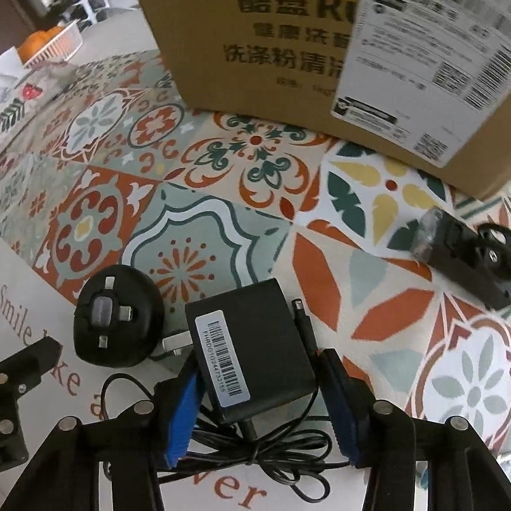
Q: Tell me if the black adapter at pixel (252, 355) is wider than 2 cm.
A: yep
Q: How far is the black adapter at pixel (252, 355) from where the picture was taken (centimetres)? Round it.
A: 10 cm
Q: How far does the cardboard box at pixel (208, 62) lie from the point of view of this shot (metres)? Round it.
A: 0.12 m
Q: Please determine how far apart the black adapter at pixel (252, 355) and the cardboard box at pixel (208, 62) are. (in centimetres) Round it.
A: 17 cm
